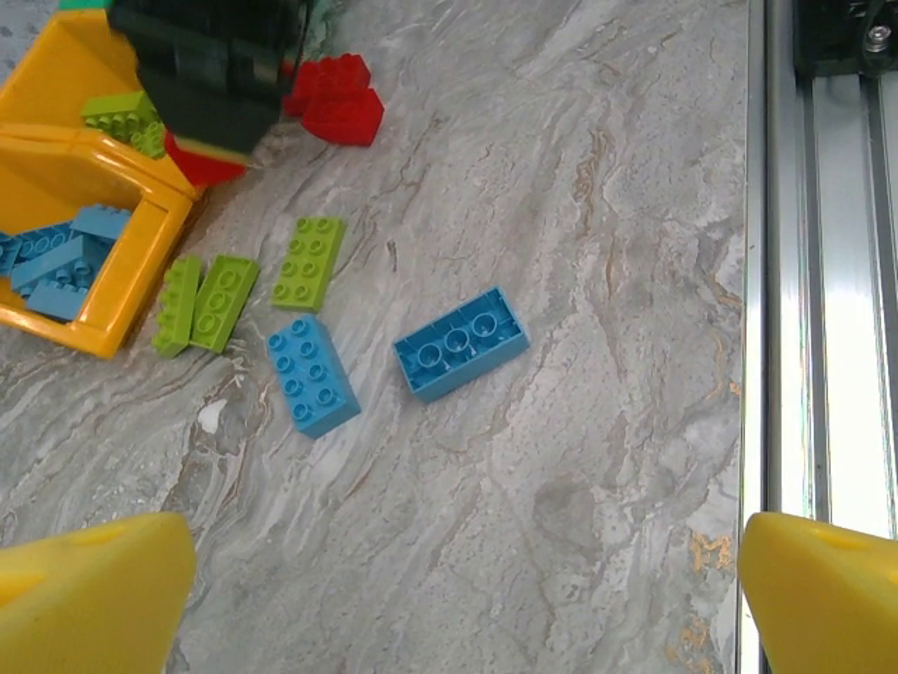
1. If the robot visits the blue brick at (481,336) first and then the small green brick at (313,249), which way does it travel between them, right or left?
left
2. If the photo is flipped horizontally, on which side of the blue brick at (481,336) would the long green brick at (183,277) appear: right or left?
right
